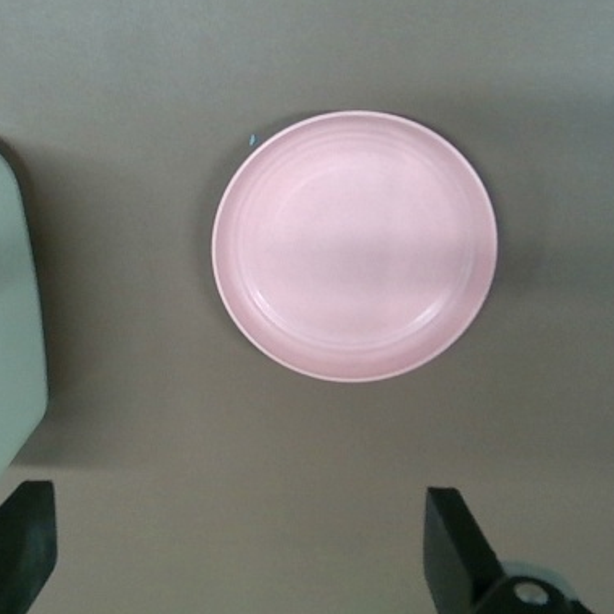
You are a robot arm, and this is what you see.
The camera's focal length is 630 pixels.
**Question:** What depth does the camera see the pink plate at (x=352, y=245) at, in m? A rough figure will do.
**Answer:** ~0.46m

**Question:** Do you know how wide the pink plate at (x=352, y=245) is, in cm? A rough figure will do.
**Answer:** ~20cm

